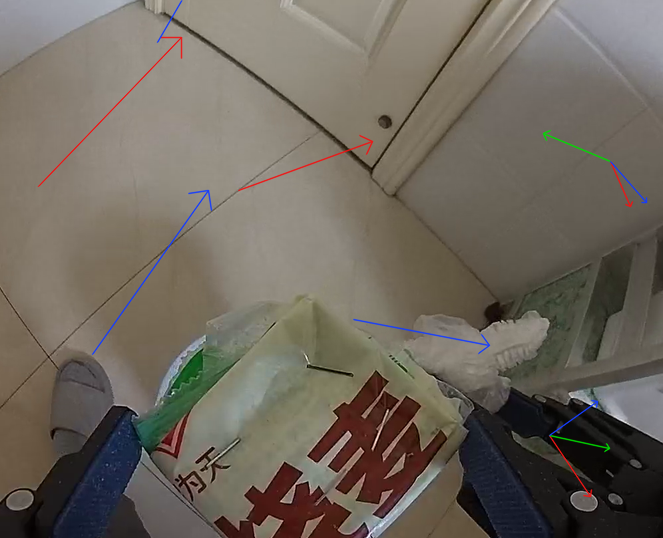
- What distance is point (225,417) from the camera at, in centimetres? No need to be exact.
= 10
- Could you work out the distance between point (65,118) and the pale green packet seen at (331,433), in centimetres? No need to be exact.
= 99
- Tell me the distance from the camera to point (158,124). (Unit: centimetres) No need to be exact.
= 85
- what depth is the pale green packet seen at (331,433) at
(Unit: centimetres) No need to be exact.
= 10
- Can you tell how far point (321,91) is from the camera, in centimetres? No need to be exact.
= 94
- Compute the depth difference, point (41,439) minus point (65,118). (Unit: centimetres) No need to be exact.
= -21
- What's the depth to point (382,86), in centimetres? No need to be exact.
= 82
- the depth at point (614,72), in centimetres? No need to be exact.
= 49
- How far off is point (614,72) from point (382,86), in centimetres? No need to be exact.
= 48
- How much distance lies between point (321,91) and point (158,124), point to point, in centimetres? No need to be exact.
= 39
